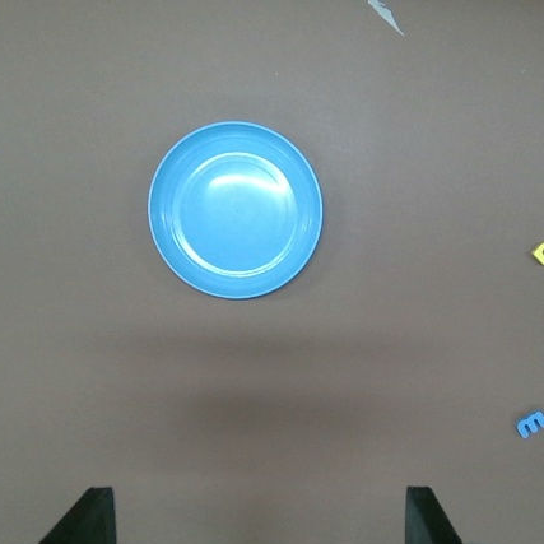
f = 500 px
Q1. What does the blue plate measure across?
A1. The width across the blue plate works out to 194 mm.

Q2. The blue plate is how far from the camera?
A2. The picture puts the blue plate at a depth of 571 mm.

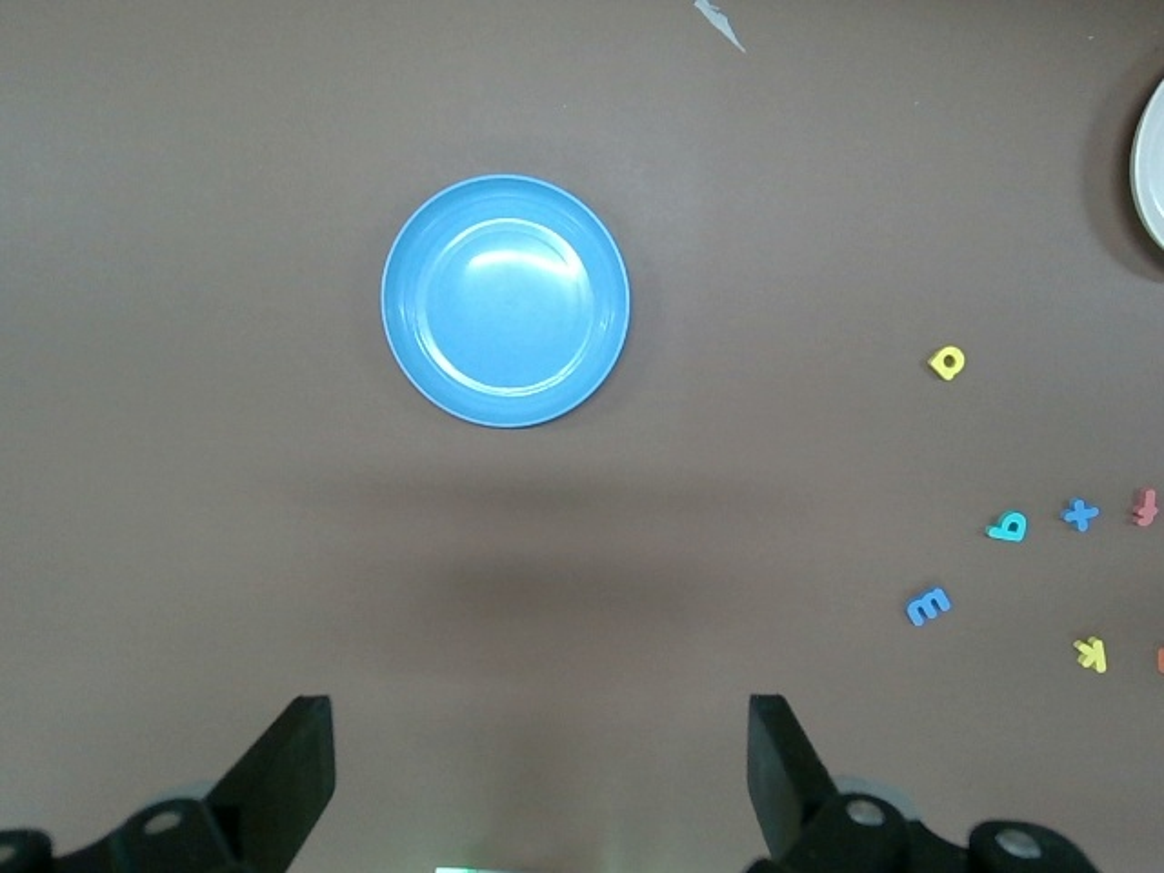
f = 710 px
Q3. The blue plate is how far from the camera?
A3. The picture puts the blue plate at a depth of 572 mm.

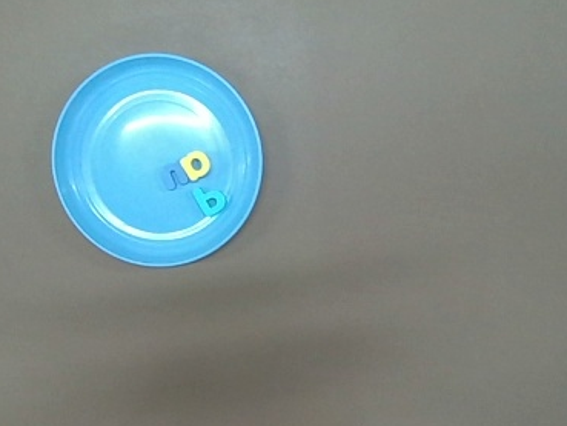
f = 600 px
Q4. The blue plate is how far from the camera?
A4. The picture puts the blue plate at a depth of 571 mm.

